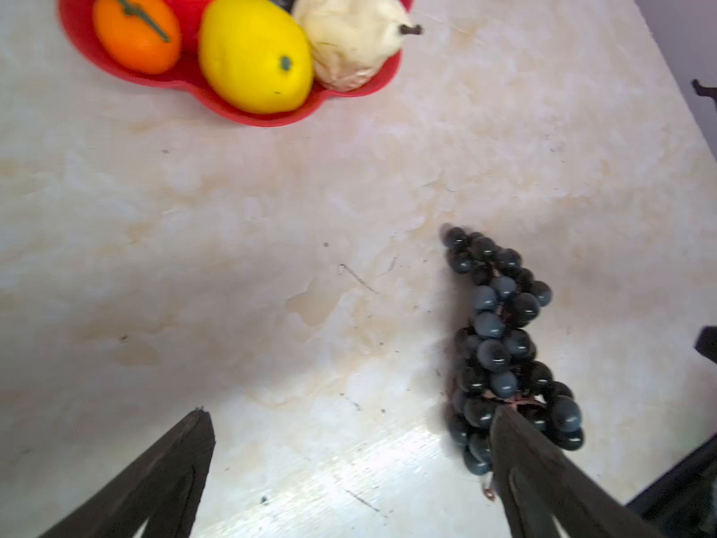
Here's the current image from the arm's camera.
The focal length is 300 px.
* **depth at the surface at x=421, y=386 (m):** 0.23
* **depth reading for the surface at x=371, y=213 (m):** 0.24
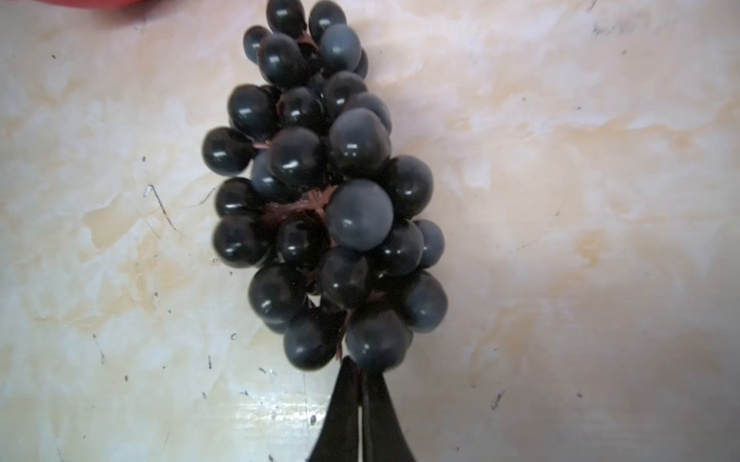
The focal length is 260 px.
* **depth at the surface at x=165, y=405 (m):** 0.13
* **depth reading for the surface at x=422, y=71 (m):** 0.14
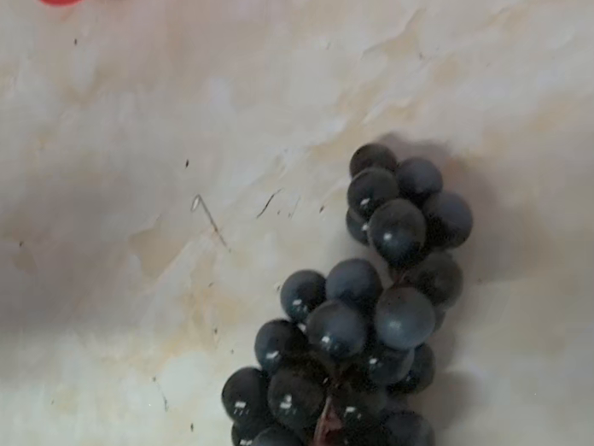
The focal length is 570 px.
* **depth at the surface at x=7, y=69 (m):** 0.40
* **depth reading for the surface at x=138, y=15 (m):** 0.33
